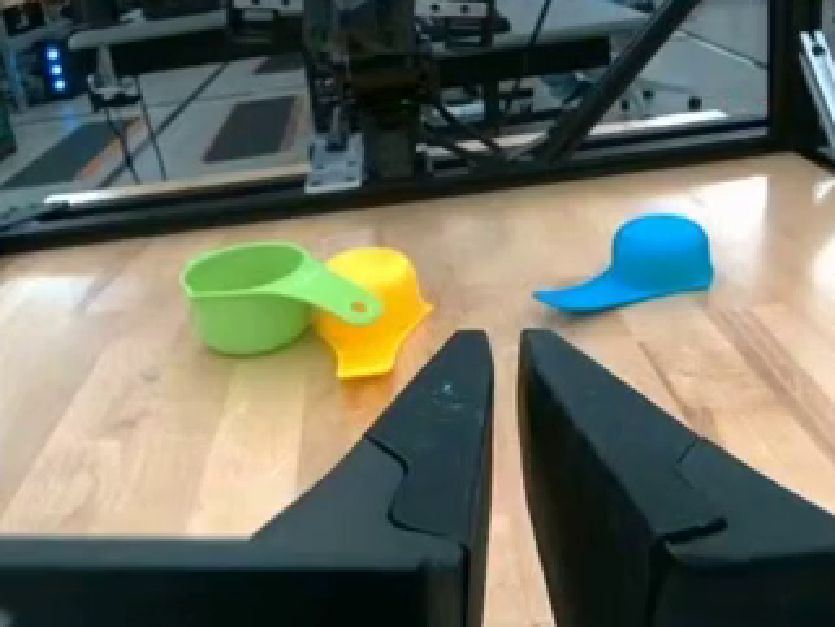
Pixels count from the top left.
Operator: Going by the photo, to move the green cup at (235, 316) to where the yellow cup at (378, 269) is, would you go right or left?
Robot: right
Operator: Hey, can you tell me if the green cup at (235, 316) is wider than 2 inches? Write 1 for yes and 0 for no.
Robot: 1
